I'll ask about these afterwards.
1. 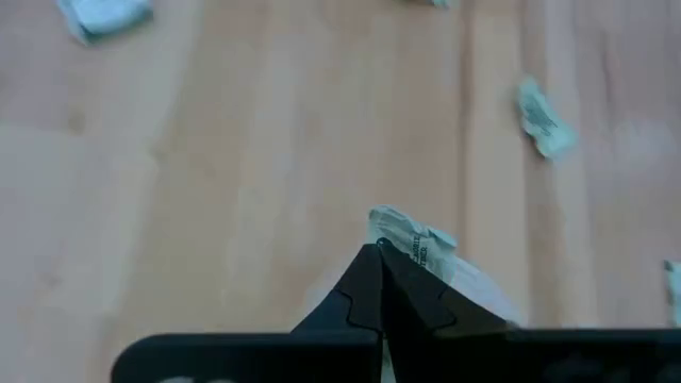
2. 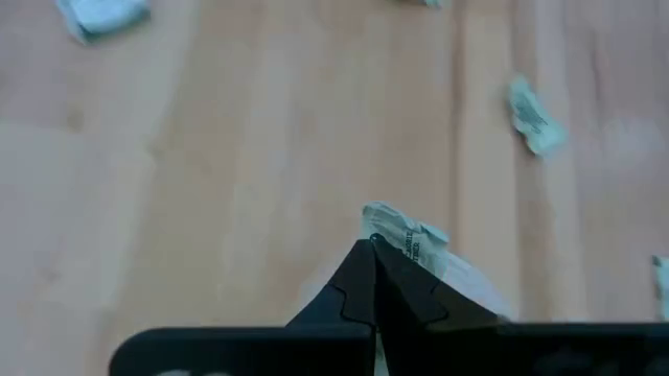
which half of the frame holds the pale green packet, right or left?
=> Right
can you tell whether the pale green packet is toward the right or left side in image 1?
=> Right
